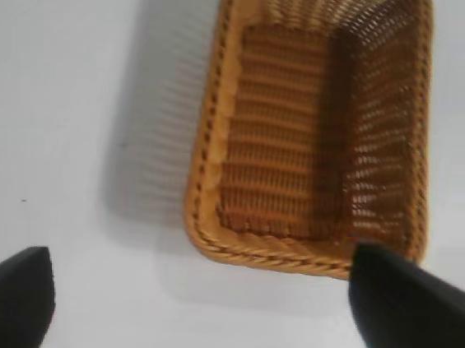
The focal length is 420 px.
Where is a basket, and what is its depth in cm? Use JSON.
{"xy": [309, 166], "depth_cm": 40.7}
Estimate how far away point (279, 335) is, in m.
0.39
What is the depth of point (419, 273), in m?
0.10
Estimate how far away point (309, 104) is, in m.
0.42
